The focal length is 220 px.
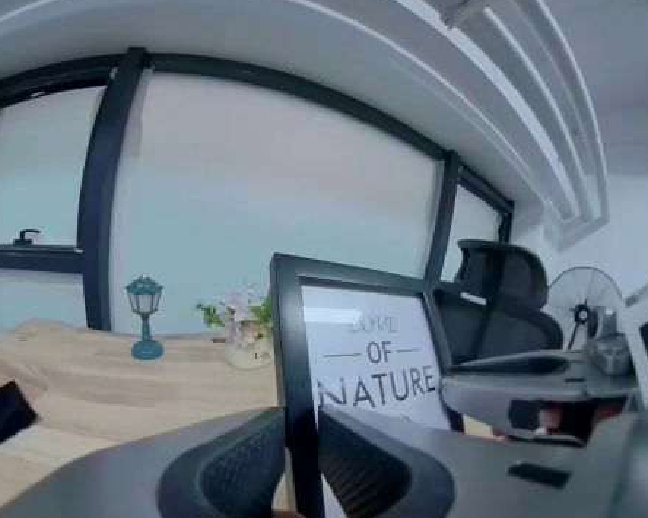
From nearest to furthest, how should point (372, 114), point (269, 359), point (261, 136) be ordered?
point (269, 359)
point (261, 136)
point (372, 114)

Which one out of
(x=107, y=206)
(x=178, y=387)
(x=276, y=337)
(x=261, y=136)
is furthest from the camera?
(x=261, y=136)

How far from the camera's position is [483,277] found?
0.57 metres

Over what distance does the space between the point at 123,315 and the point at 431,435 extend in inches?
43.16

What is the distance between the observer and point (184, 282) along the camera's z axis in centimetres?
79.4

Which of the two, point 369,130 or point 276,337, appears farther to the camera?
point 369,130

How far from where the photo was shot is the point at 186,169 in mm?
763

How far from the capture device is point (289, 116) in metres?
0.92

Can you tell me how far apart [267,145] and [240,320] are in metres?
0.80

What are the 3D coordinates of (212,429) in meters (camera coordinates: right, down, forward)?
(-0.044, 0.068, 0.065)

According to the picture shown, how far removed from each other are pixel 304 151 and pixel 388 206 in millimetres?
521

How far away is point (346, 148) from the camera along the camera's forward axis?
1044mm

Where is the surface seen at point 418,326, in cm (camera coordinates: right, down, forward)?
(7.5, 5.0, 16.1)

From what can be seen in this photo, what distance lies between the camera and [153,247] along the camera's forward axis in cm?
73.2

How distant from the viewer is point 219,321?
41.1 cm

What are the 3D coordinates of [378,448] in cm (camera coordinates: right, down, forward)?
(2.1, 6.3, 5.7)

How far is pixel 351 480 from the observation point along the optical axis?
64 mm

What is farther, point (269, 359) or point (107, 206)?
point (107, 206)

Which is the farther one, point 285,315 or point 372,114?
point 372,114

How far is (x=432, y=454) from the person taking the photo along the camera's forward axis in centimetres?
5.0

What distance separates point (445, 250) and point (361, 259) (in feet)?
1.81

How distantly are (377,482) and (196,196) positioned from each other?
96.7cm

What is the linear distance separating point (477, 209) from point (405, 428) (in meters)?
1.83
